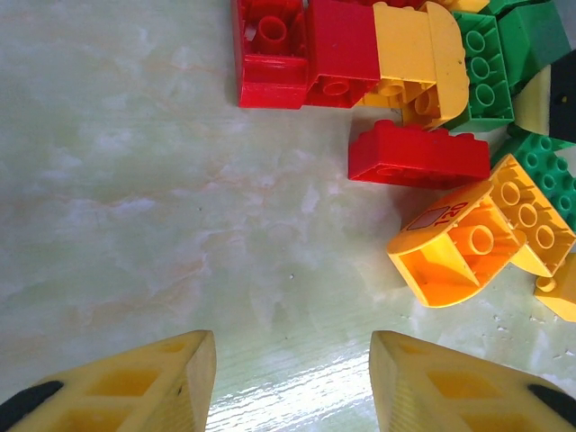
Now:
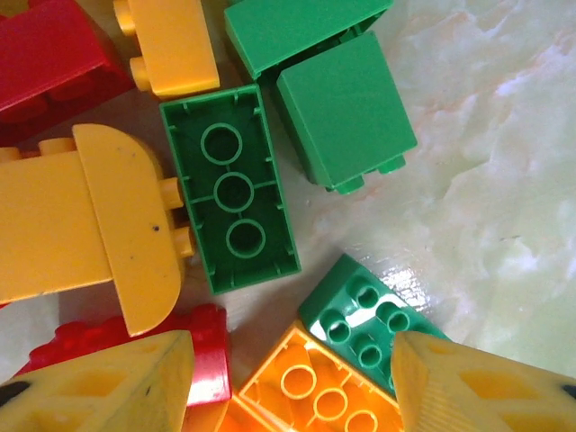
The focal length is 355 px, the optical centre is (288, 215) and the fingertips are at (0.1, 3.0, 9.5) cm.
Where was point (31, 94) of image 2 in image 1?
out of view
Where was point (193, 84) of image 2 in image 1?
[470, 7]
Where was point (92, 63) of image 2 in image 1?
out of view
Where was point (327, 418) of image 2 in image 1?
[527, 222]
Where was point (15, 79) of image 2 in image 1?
out of view
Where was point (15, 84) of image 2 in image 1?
out of view
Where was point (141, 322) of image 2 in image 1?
[449, 112]
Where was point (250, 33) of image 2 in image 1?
out of view
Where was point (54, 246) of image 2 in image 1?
[412, 56]
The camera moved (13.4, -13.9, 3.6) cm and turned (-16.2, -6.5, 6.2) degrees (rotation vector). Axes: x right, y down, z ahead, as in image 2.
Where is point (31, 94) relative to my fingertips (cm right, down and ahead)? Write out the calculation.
Same point in image 1: out of view, so can't triangulate
Depth ≈ 9.4 cm
Right of the camera = (x - centre x) * depth / focal length = (31 - 288) * 9.4 / 355 = -6.8 cm
Down from the camera = (y - centre y) * depth / focal length = (94 - 215) * 9.4 / 355 = -3.2 cm
From the fingertips = (right, down, depth) - fingertips = (-6.8, -3.2, 9.4) - (0.1, 3.0, 9.5) = (-6.9, -6.2, -0.1) cm
Between the fingers? no
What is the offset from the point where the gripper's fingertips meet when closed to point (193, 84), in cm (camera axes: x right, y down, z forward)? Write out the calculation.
Same point in image 1: (470, 7)
Lens distortion: small
With the camera's turn undone = (470, 7) rotated by (16.2, 6.5, -6.2) degrees = (546, -218)
Shift in x = 546 - 193 = 353 px
Pixels from centre = 546 - 288 = 258 px
Depth = (focal length * move right - pixels from centre * move ahead) / shift = (355 * 13.4 - 258 * 3.6) / 353 = (4757 - 928.8) / 353 = 3828.2 / 353 = 10.8 cm
Right of the camera = (x - centre x) * depth / focal length = (193 - 288) * 10.8 / 355 = -2.9 cm
Down from the camera = (y - centre y) * depth / focal length = (84 - 215) * 10.8 / 355 = -4.0 cm
From the fingertips = (right, down, depth) - fingertips = (-2.9, -4.0, 10.8) - (0.1, 3.0, 9.5) = (-3.0, -7.0, 1.3) cm
Between the fingers? no
